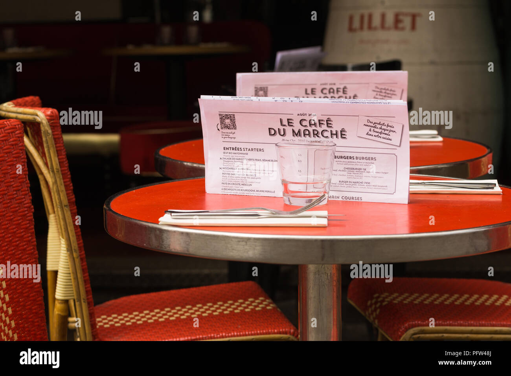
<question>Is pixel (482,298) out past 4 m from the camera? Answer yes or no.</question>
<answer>No</answer>
